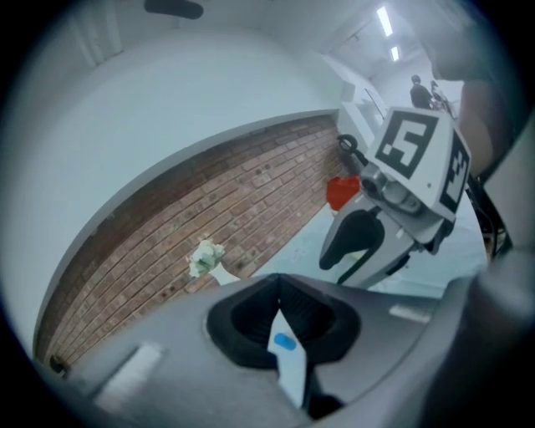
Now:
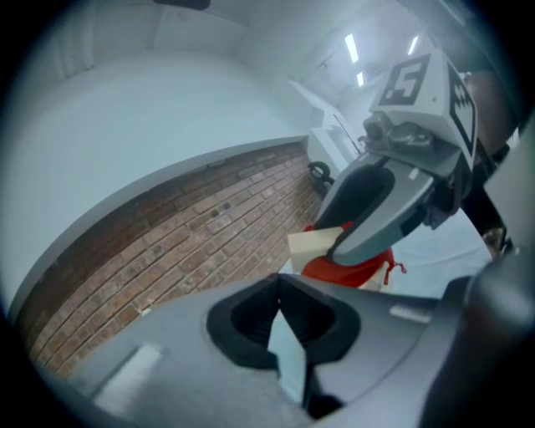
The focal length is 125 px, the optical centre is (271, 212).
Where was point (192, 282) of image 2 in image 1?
[239, 224]
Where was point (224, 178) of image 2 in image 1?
[264, 144]
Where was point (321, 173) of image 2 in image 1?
[349, 145]
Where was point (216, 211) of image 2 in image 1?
[259, 170]
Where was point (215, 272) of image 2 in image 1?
[257, 217]
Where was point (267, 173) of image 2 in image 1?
[300, 142]
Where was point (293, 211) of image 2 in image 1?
[321, 177]
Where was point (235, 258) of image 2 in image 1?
[272, 208]
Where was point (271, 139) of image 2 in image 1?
[304, 111]
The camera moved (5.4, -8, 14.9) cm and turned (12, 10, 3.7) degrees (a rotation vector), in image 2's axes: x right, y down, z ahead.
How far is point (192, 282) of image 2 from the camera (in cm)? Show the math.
Match in image 1: (239, 224)
Lens distortion: too large to triangulate
Depth ≈ 41.1 cm
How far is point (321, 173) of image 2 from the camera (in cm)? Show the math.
Match in image 1: (349, 145)
Lens distortion: too large to triangulate
Depth ≈ 95.4 cm
